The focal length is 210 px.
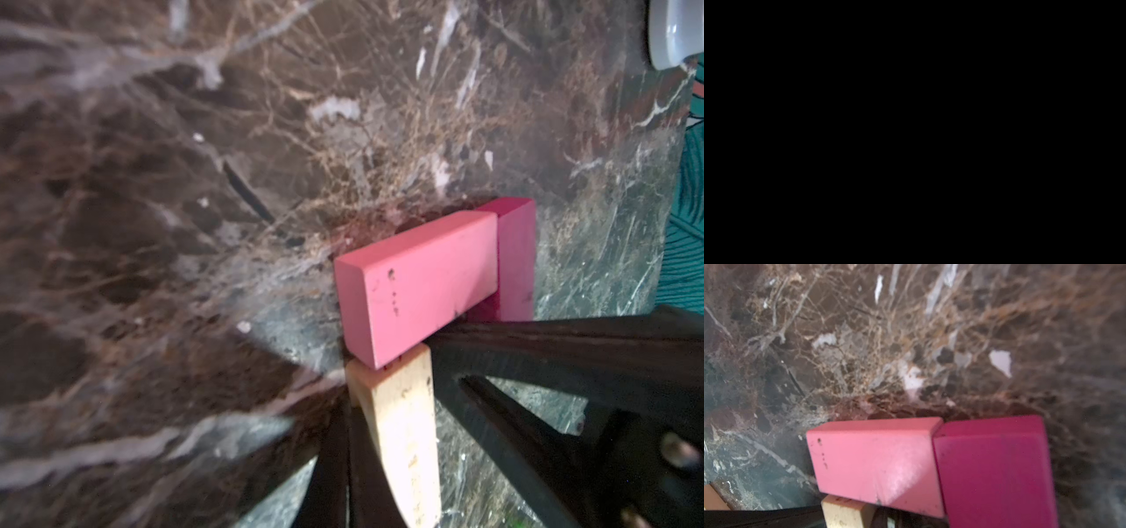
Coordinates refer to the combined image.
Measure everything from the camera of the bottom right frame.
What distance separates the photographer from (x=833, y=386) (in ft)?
0.32

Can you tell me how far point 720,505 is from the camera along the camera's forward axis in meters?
0.18

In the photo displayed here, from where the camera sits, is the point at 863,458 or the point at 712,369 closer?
the point at 863,458

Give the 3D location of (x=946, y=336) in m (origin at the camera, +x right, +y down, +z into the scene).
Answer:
(0.010, -0.019, 0.072)

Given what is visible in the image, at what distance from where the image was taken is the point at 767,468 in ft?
0.46

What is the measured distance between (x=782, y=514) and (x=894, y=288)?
4.38 inches

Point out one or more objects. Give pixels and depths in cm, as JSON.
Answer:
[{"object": "magenta block", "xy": [996, 495], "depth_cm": 6.1}]

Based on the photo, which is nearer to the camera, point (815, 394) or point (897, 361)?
point (897, 361)

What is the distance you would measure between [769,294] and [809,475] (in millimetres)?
98

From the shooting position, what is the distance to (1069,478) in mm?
67

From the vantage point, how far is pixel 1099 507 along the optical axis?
65 millimetres

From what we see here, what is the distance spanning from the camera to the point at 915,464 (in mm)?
69

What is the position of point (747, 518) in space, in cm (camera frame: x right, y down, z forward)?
(-8.2, 5.6, 9.2)

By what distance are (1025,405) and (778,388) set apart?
0.405 ft

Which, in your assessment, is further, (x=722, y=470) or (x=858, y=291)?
(x=722, y=470)

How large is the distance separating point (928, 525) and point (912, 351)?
0.07 m

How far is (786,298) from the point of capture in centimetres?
9.8

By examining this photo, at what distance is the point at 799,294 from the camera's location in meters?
0.09
